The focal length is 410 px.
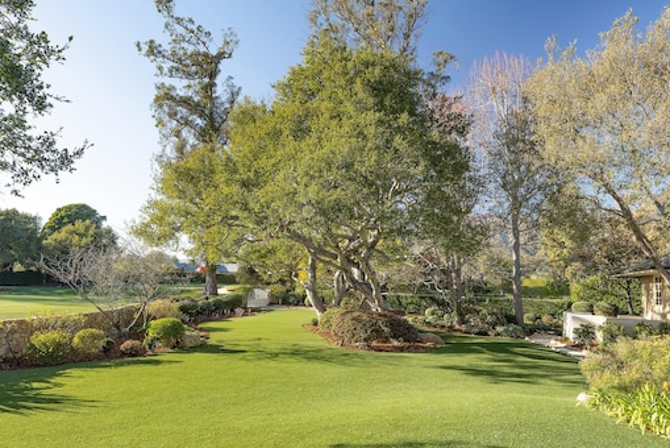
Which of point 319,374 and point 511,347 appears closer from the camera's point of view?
point 319,374

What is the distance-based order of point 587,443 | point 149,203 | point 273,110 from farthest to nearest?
point 149,203, point 273,110, point 587,443

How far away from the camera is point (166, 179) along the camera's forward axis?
1619 centimetres

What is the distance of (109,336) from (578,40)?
18698 mm

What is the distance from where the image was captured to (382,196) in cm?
1310

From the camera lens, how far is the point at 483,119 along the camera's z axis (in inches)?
912

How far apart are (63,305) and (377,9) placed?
21.4m

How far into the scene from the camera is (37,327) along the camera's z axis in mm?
11890

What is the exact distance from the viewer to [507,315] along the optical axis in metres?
23.0

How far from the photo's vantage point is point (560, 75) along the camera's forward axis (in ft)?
44.2

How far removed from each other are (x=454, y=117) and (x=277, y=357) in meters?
11.5

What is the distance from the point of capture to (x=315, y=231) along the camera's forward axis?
1262 centimetres

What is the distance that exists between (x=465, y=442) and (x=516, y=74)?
72.5ft

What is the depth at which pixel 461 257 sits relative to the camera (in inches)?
695

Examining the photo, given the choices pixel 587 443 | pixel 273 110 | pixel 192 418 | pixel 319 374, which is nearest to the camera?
pixel 587 443

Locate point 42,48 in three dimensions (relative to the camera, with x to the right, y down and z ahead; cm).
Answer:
(-397, -238, 557)

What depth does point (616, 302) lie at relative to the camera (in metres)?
25.2

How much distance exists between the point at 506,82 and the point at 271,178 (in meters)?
15.8

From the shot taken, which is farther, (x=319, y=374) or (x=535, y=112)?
(x=535, y=112)

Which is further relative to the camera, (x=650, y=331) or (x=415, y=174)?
(x=650, y=331)

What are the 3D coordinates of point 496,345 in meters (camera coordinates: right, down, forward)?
(6.27, 4.74, 16.02)

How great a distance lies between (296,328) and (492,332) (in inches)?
377

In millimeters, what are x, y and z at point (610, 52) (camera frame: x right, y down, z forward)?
(7939, -4956, 12345)
